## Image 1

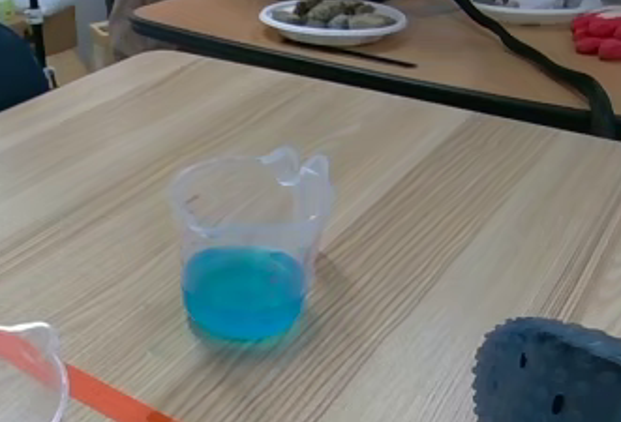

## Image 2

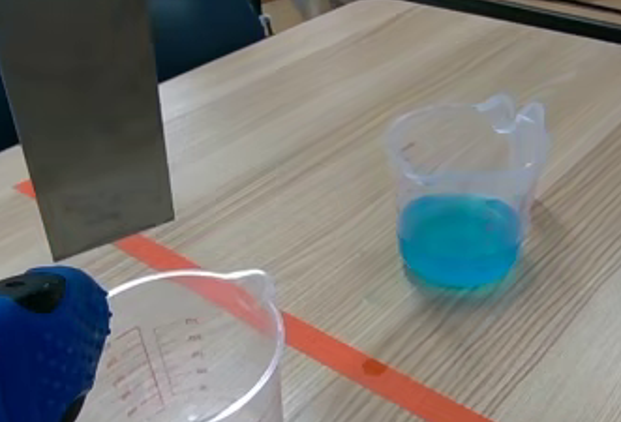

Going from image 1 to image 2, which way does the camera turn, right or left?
left

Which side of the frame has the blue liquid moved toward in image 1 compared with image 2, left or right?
left

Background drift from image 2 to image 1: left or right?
left

